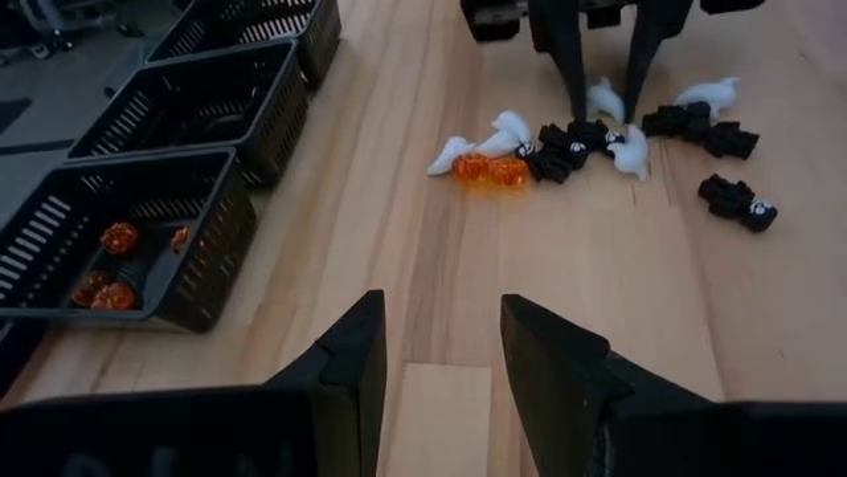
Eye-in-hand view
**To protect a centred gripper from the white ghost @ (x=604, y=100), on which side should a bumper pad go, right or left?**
right

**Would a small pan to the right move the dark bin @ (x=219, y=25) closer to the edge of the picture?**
yes

